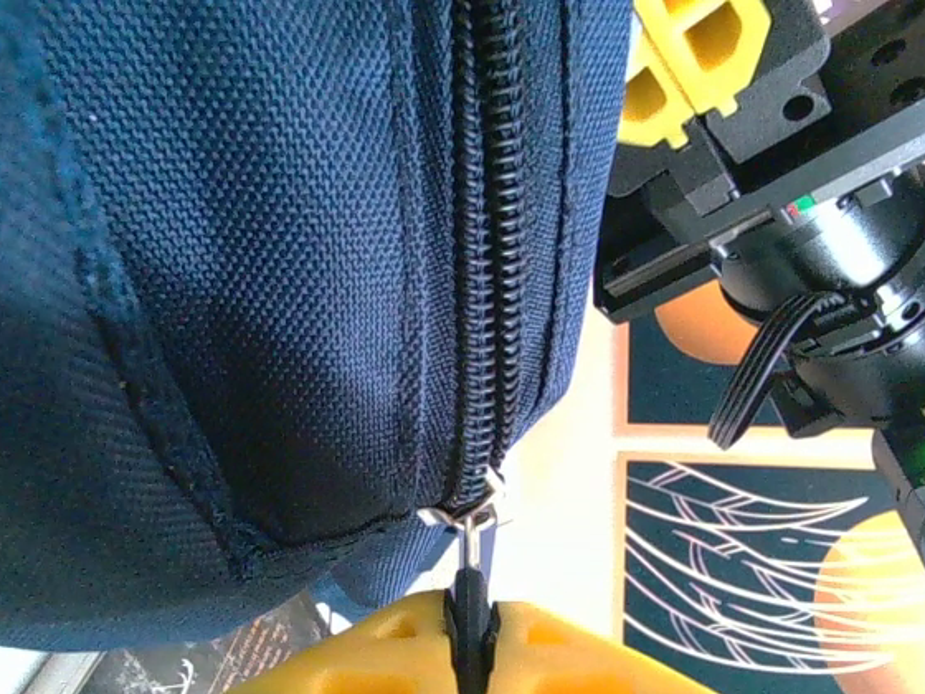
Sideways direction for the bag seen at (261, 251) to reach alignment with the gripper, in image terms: right.
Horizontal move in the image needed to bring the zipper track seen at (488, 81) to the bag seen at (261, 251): left.
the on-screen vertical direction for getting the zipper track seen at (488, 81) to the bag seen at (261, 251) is down
